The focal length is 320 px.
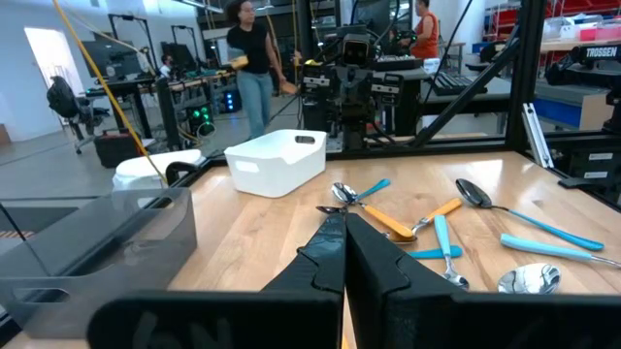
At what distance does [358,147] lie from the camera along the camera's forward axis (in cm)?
76.4

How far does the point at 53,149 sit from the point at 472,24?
536.2 centimetres

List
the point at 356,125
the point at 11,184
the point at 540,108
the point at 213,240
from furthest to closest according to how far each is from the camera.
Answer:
the point at 11,184, the point at 540,108, the point at 356,125, the point at 213,240

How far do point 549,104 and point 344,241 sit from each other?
9.468ft

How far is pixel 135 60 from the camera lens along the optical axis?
369.6cm

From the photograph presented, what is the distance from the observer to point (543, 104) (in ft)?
7.75

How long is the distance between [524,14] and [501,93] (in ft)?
1.61

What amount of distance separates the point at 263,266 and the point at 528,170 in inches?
20.96

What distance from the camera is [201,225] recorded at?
513 millimetres

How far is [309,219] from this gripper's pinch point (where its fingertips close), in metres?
0.39

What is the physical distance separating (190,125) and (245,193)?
3601mm

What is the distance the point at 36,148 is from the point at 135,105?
1771 mm

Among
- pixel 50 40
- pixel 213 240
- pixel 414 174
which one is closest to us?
pixel 213 240

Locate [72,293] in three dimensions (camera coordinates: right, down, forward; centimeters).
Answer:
(-21.9, 10.5, 28.3)

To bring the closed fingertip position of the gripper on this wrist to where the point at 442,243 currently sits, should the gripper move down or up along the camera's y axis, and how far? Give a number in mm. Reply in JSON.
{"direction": "down", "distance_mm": 64}

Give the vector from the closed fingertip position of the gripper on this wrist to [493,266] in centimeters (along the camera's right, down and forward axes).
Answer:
(19.6, 8.2, 24.7)

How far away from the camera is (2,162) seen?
3896 millimetres

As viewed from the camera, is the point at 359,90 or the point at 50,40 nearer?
the point at 359,90

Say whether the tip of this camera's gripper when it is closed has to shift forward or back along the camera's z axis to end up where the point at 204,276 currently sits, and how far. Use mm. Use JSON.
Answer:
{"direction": "forward", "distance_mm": 278}

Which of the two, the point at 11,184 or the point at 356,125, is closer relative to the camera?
the point at 356,125

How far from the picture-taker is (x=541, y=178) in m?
0.56

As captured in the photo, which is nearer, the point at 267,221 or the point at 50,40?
the point at 267,221

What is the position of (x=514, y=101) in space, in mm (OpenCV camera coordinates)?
(428, -162, 661)

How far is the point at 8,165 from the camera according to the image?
378.8 cm

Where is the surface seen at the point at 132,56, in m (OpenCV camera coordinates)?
(-2.133, -1.427, 3.680)

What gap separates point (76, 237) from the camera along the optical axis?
397 mm

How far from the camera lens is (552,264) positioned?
1.151 feet
